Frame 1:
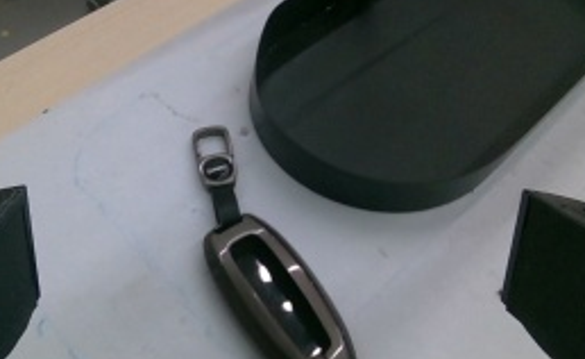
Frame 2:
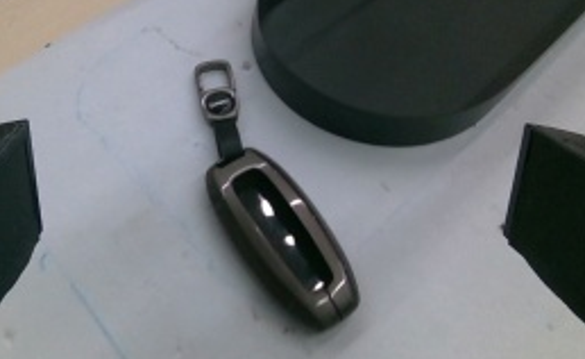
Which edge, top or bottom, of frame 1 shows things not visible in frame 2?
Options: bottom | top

top

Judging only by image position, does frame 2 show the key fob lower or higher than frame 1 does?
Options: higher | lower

higher

